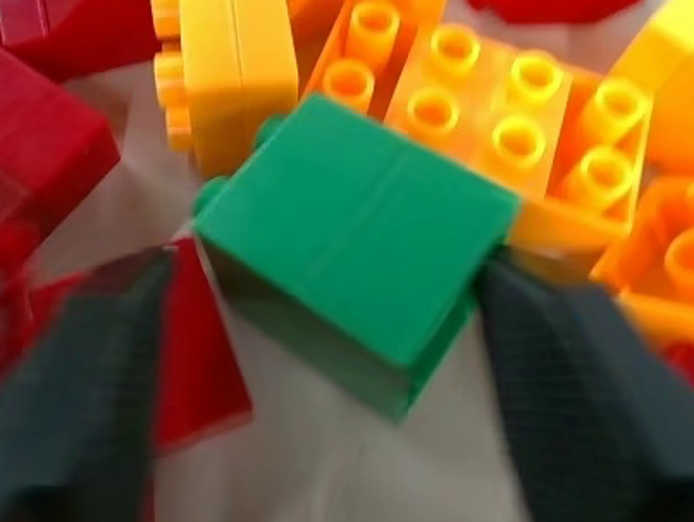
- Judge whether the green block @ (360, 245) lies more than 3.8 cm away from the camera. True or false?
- True.
